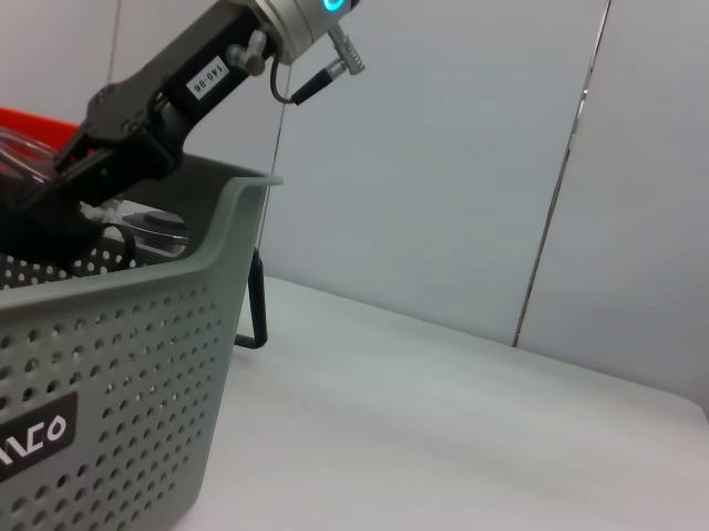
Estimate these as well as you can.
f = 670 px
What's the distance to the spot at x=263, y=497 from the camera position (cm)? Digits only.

40.5

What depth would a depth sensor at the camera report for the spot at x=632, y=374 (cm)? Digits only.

82.6

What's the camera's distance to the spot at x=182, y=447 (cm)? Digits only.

33.3

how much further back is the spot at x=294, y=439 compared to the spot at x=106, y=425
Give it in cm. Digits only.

22.0

